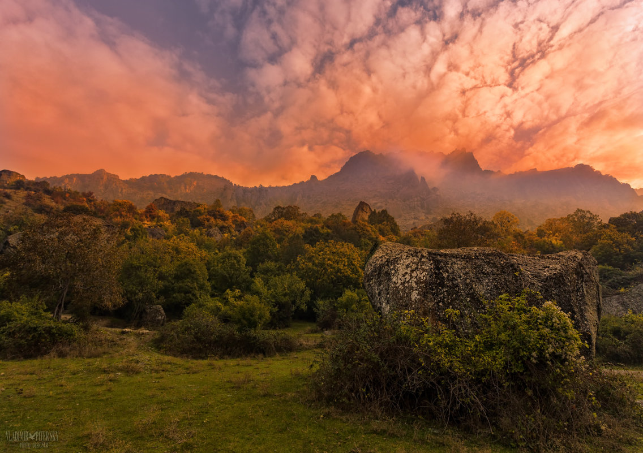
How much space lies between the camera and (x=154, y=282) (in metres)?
28.2

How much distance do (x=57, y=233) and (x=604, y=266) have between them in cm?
5910

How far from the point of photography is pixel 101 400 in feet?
26.5

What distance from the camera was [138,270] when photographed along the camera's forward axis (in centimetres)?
2845

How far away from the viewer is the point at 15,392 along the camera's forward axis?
8422mm

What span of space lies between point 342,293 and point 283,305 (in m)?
7.99

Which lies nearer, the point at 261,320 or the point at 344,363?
the point at 344,363

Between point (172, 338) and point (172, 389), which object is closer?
point (172, 389)

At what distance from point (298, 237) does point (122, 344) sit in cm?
3687

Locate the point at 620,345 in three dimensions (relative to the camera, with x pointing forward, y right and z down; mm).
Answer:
(17625, 19526, 7795)

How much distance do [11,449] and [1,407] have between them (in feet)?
10.9

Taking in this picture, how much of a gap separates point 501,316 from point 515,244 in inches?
1759

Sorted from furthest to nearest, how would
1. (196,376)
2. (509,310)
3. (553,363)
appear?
1. (196,376)
2. (509,310)
3. (553,363)

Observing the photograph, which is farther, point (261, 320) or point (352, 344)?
point (261, 320)

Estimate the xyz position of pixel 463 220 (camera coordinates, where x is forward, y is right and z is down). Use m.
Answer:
(35.62, 18.71, -0.82)

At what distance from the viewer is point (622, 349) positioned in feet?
56.9

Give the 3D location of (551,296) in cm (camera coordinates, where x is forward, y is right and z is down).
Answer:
(883, 750, 229)

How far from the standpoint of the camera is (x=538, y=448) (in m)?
5.54

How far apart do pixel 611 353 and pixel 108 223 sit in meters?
72.3

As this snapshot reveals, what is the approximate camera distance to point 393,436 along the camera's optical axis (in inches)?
239

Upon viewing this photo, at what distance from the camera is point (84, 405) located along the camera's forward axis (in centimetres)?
759

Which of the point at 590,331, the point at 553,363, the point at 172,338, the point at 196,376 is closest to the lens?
the point at 553,363

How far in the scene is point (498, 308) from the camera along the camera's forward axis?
709 cm
